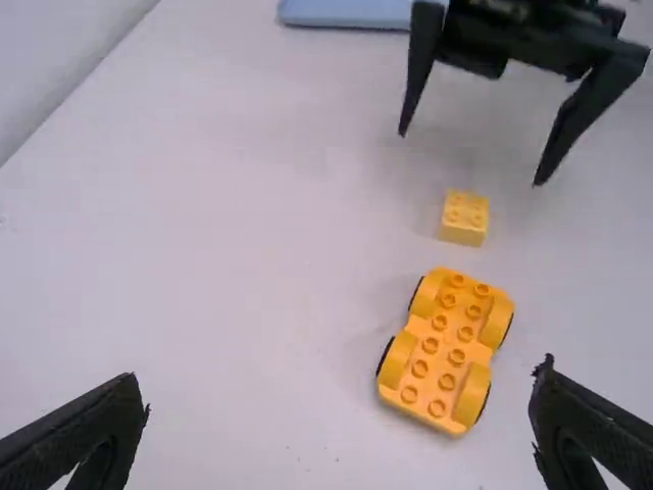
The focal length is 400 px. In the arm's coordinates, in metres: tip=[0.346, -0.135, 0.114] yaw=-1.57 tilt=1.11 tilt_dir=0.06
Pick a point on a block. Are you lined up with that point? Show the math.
Block: at (465, 218)
Spot straight below the gripper: (368, 479)
Error right in the picture ≈ 0.079 m
Error up in the picture ≈ 0.161 m
Picture right, in the arm's axes = (cos(yaw), sin(yaw)) = (cos(-1.57), sin(-1.57)) = (0.001, -1.000)
Picture up, in the arm's axes = (-sin(yaw), cos(yaw)) = (1.000, 0.001)
Move = error right * picture right + error up * picture up = 0.079 * (0.001, -1.000) + 0.161 * (1.000, 0.001) = (0.161, -0.079) m
New position = tip + move = (0.346, -0.135) + (0.161, -0.079) = (0.507, -0.214) m
Length of the move = sqrt(0.161^2 + (-0.079)^2) = 0.179 m
Lined up (within 0.02 m)? 0.179 >= 0.02, so no
